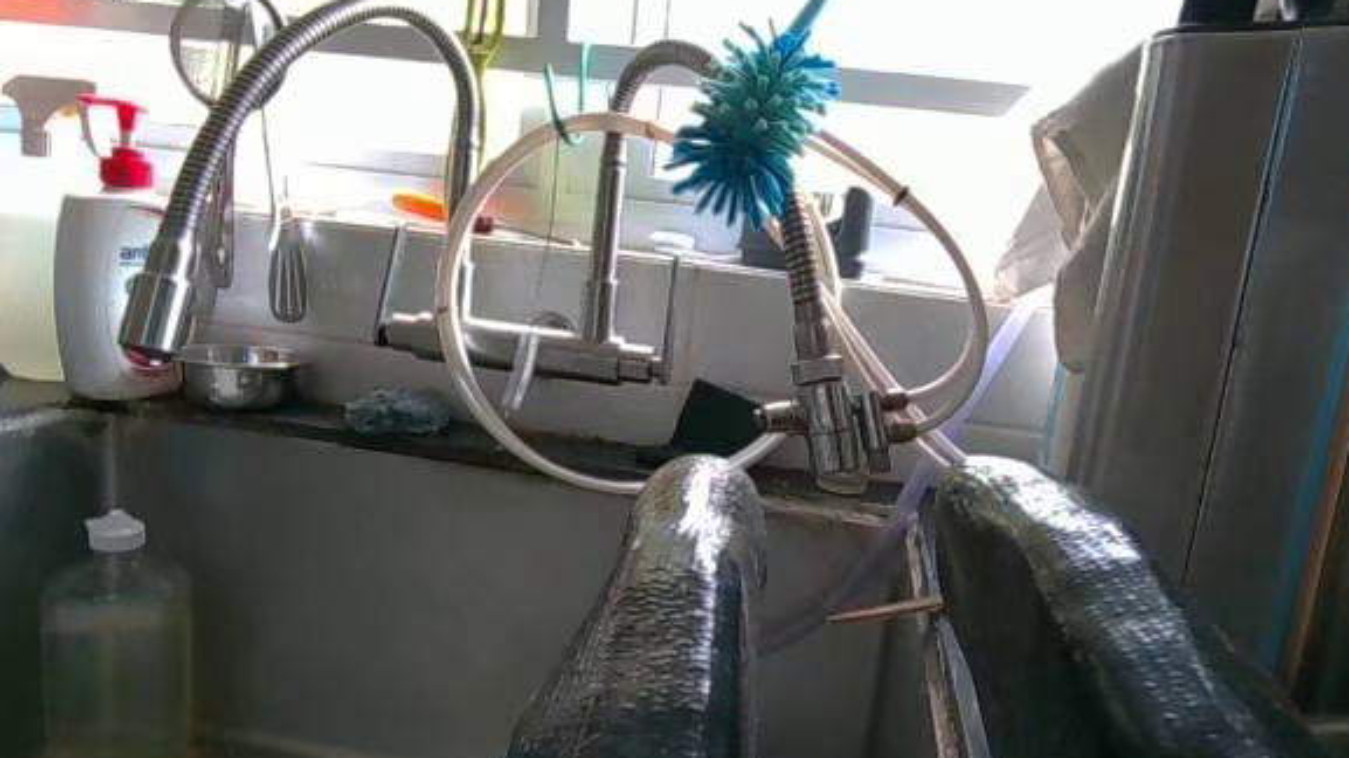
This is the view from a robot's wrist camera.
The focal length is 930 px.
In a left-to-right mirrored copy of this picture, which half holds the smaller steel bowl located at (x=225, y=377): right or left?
right
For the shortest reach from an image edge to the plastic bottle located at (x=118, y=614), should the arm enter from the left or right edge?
left
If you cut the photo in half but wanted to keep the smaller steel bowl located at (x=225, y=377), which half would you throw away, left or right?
right
